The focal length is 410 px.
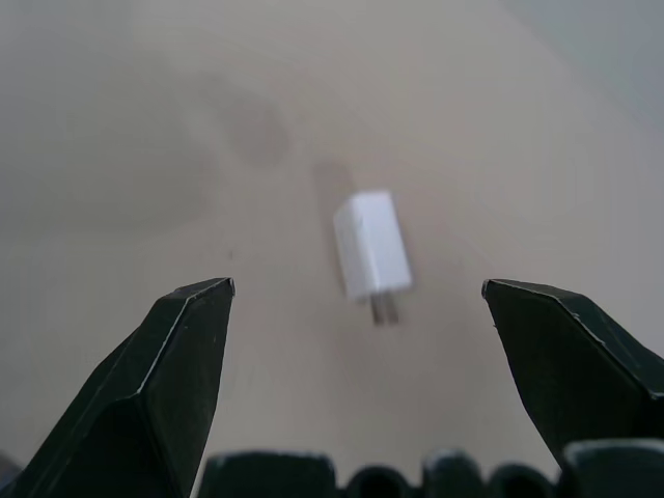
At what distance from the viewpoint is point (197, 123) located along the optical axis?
0.221 m

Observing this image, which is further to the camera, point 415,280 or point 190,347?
point 415,280

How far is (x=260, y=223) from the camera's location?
221 mm

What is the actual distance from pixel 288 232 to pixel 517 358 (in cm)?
15.3

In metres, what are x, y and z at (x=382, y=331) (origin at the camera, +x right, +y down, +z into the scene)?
(0.030, 0.045, 0.222)

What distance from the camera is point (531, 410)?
83 mm

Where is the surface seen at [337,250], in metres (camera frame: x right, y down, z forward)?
(0.006, 0.001, 0.229)

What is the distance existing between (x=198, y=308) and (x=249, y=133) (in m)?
0.171

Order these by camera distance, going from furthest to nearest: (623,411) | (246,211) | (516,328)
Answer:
(246,211), (516,328), (623,411)

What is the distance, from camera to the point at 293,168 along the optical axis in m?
0.234

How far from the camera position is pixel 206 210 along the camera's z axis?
21.2cm

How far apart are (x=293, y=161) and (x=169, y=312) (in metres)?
0.175

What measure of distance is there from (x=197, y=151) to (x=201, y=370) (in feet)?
0.538

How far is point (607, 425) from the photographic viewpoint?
0.064 m

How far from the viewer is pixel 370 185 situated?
0.248 m

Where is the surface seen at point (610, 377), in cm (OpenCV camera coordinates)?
(4.4, 2.0, 6.3)

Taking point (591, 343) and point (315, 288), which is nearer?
point (591, 343)

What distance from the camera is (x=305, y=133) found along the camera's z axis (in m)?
0.242

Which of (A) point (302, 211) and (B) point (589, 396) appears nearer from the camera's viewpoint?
(B) point (589, 396)

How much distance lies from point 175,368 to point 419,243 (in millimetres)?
198

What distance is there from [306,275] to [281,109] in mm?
99

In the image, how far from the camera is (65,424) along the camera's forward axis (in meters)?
0.055

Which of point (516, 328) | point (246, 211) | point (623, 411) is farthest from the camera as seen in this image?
point (246, 211)
